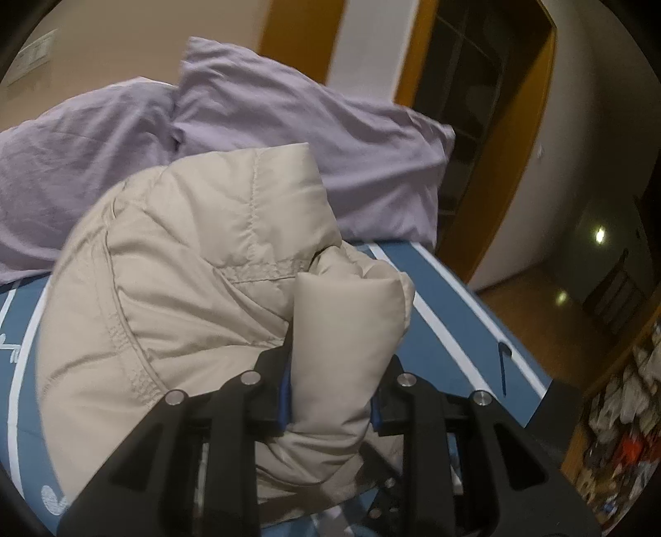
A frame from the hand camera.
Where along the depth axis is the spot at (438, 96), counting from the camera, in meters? 0.88 m
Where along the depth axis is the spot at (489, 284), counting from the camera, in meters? 1.77 m
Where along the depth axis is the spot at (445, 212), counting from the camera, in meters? 1.43 m
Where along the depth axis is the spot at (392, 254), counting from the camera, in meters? 0.52 m
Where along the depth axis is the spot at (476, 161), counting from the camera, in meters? 1.24 m
